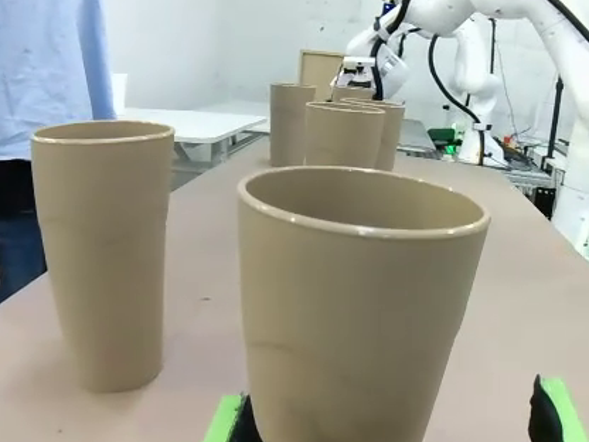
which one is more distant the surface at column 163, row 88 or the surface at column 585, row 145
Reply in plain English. Between the surface at column 585, row 145 and the surface at column 163, row 88, the one that lies farther from the camera is the surface at column 163, row 88.
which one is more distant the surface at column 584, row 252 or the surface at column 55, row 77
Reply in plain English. Between the surface at column 55, row 77 and the surface at column 584, row 252, the one that lies farther from the camera is the surface at column 584, row 252.
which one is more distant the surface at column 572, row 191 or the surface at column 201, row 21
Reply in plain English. Between the surface at column 201, row 21 and the surface at column 572, row 191, the one that lies farther from the camera is the surface at column 201, row 21.
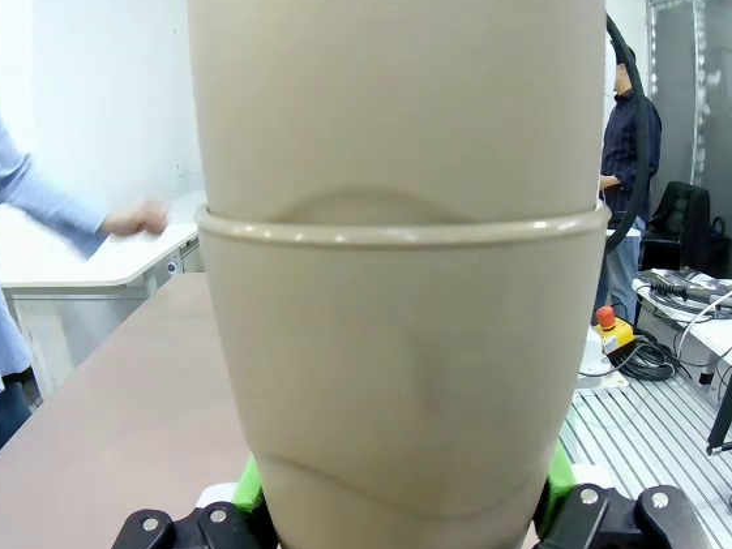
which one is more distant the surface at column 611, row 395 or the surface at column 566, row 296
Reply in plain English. Between the surface at column 566, row 296 and the surface at column 611, row 395, the one that lies farther from the camera is the surface at column 611, row 395.
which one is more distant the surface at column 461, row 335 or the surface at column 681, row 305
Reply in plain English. Between the surface at column 681, row 305 and the surface at column 461, row 335, the one that lies farther from the camera is the surface at column 681, row 305.
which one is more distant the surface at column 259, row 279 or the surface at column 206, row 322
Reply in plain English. Between the surface at column 206, row 322 and the surface at column 259, row 279, the one that lies farther from the camera is the surface at column 206, row 322.
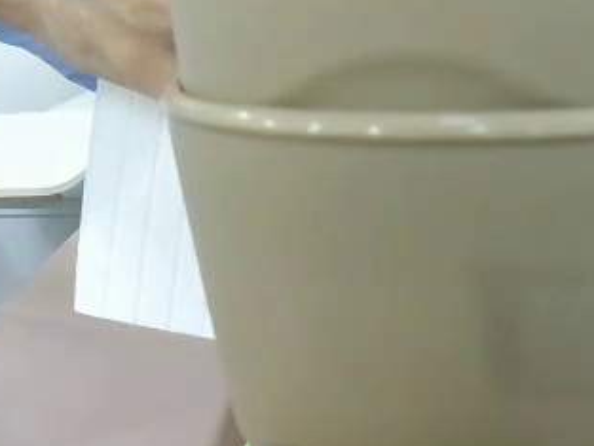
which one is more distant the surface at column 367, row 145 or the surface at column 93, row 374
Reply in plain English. Between the surface at column 93, row 374 and the surface at column 367, row 145, the one that lies farther from the camera is the surface at column 93, row 374.
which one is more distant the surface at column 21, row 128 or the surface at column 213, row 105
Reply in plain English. Between the surface at column 213, row 105 and the surface at column 21, row 128, the one that lies farther from the camera is the surface at column 21, row 128.
